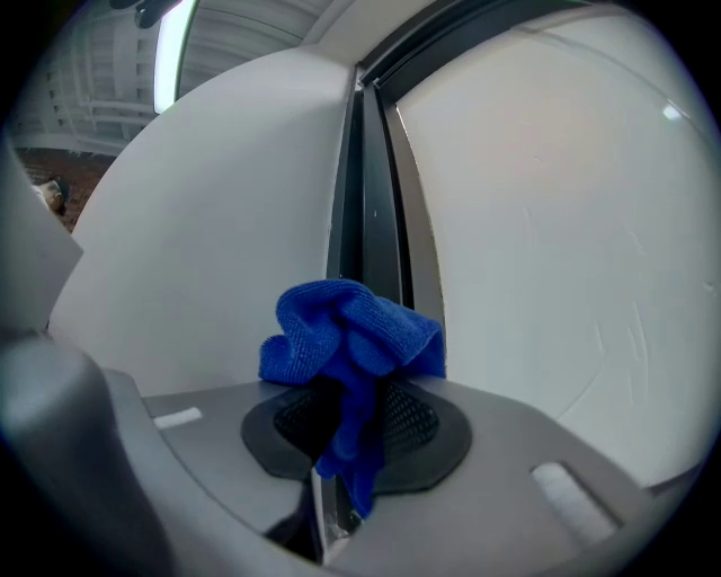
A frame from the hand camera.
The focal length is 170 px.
Judging from the image, how far is the spot at pixel column 291, row 176 from the cloth @ column 348, row 334 (mm)? Reply in plain English. Answer: Straight line: 232 mm.
Looking at this photo, what's the depth of the cloth @ column 348, row 334 (mm)? Reply in plain English. Answer: Around 91 mm.
How far is the spot at pixel column 296, row 140 away from the spot at pixel column 446, row 143 (mm)? Reply in plain English. Answer: Somewhere around 238 mm.
For this image, determine the depth of the spot at pixel column 296, row 140. (Unit: mm) Reply in plain English. Answer: 227 mm from the camera.
What's the depth of the spot at pixel column 291, row 176 in this frame (mm)? Reply in plain English. Answer: Looks like 206 mm.
Depth reading at the spot at pixel column 301, row 179 (mm)? Reply in plain English. Answer: Close to 212 mm.
